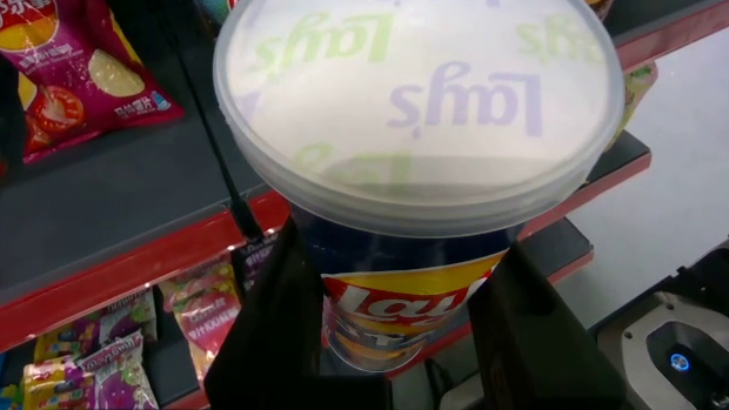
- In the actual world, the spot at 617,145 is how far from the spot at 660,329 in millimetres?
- 657 millimeters
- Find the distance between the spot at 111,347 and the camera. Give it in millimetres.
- 657 millimeters
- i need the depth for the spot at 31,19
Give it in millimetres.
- 356 millimeters
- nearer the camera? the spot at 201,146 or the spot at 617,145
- the spot at 201,146
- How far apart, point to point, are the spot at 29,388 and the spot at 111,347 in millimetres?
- 150 millimeters
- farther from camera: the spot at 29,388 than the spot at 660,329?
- yes
